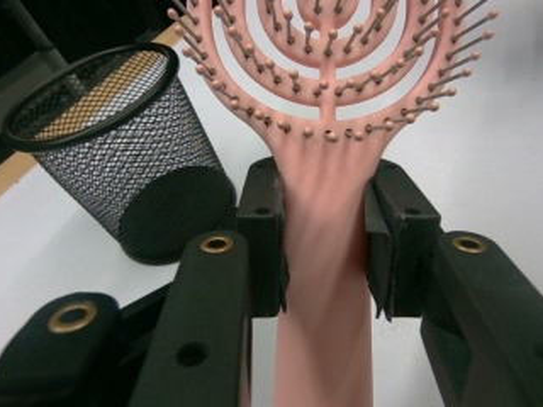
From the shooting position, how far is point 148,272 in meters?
0.230

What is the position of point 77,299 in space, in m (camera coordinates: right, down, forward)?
(-0.034, 0.017, 0.067)

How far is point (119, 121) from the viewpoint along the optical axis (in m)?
0.162

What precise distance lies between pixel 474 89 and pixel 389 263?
243 mm

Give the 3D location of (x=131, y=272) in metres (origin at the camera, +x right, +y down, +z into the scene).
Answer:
(-0.086, 0.043, 0.234)

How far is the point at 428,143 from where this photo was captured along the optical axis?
0.238 meters

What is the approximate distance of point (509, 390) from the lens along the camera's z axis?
4.6 cm

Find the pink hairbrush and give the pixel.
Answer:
(324, 128)

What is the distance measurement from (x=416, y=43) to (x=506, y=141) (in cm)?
17.7

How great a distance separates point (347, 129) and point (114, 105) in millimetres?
167

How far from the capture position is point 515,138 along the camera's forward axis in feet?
0.724

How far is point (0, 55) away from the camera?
148.6cm

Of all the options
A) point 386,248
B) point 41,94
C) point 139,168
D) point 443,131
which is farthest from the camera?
point 443,131

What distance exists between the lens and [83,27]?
160.1cm

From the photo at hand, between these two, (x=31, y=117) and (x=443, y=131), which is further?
(x=443, y=131)

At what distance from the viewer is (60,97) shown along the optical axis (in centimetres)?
21.0

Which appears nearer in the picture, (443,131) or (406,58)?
(406,58)

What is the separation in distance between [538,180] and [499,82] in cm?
10.1
